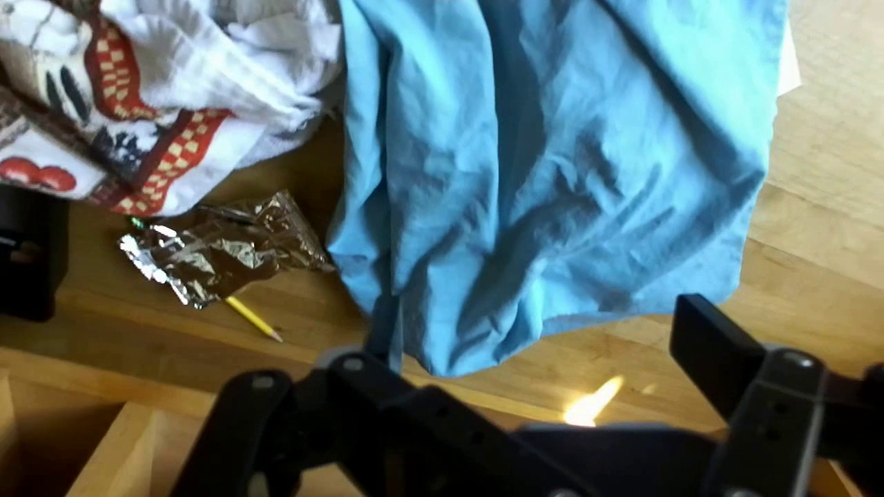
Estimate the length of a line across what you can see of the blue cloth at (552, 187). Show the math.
True size ≈ 28.1 cm
Endpoints: (344, 187), (759, 187)
Size in pixels = 759 - 344 = 415 px
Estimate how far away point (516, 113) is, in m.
0.328
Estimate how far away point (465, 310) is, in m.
0.401
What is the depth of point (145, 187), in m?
0.329
